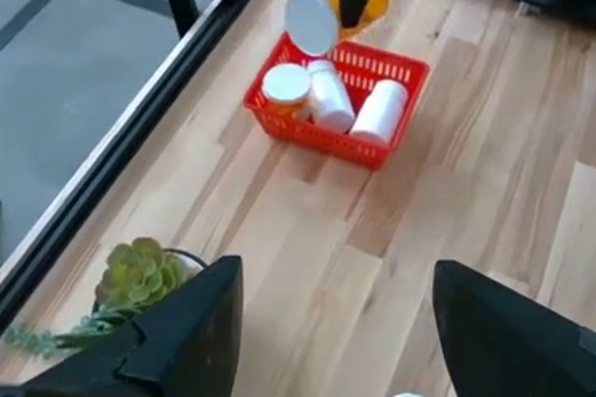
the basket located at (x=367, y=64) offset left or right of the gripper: Right by 6 cm
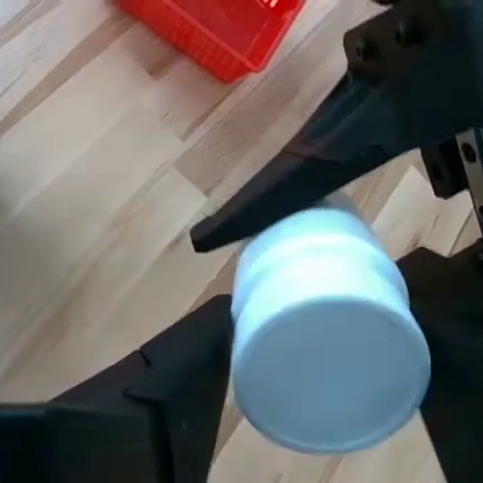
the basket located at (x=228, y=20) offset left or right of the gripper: Left by 6 cm
